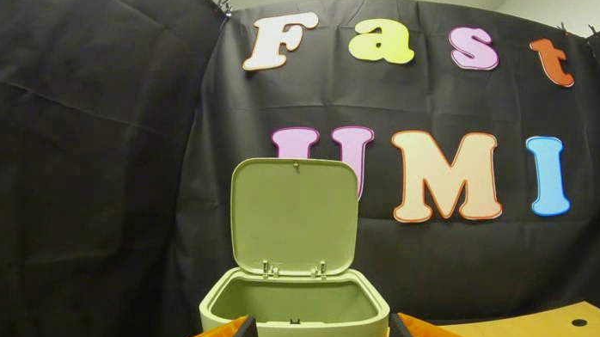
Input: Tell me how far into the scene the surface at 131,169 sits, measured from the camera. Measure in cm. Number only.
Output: 64.6
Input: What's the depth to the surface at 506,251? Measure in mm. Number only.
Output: 602
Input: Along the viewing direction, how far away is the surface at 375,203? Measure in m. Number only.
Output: 0.751
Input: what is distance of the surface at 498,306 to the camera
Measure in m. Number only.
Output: 0.582
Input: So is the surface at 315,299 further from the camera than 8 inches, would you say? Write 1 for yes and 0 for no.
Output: 1
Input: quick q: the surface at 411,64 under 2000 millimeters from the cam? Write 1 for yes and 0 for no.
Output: 1
